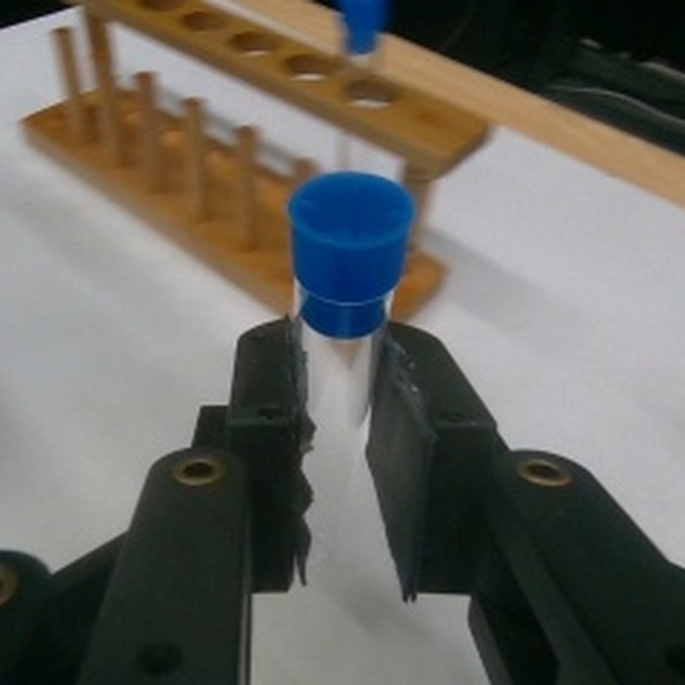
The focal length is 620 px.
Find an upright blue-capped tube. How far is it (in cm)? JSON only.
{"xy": [349, 258], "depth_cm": 6.2}
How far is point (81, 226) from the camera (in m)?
0.312
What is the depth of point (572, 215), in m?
0.336
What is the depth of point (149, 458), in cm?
22.6
